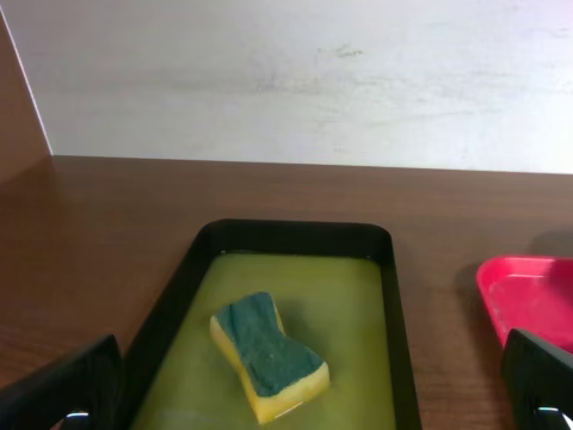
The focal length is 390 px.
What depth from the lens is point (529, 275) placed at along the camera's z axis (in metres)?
0.358

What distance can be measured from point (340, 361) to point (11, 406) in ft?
0.825

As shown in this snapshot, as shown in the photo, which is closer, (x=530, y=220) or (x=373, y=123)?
(x=530, y=220)

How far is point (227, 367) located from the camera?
28.9 cm

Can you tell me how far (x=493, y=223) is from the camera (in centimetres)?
44.7

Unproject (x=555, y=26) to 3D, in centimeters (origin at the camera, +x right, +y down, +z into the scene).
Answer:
(34.7, -24.3, 47.2)

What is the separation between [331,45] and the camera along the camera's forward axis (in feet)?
1.745

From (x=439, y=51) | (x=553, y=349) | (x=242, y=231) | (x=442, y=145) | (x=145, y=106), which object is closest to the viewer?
(x=553, y=349)

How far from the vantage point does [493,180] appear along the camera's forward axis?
1.786 ft

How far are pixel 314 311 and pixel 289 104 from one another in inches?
13.81

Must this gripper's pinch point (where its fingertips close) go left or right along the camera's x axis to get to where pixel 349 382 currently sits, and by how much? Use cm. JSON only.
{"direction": "right", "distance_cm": 3.9}

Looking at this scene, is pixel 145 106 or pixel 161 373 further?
pixel 145 106

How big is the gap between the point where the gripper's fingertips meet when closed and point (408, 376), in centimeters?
17.5

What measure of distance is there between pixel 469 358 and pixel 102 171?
1.891ft

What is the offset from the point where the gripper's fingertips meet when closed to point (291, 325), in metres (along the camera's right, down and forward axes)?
(-0.001, 0.058, 0.228)

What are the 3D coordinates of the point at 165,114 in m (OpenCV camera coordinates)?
(-0.189, -0.159, 0.624)

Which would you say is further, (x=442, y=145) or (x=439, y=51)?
(x=442, y=145)

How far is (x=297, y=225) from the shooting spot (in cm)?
39.2

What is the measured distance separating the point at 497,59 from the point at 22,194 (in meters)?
0.684

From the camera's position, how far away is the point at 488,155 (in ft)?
1.857

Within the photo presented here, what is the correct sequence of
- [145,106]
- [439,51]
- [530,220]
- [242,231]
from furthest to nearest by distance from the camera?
[145,106] → [439,51] → [530,220] → [242,231]

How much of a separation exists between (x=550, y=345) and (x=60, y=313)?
38.1cm

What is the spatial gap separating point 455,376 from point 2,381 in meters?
0.330

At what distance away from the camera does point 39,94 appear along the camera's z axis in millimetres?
647

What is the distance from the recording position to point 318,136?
598mm

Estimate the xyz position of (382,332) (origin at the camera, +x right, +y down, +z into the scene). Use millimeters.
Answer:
(78, 95, 309)

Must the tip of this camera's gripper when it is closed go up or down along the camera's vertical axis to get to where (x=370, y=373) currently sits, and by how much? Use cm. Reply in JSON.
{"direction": "down", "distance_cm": 8.1}
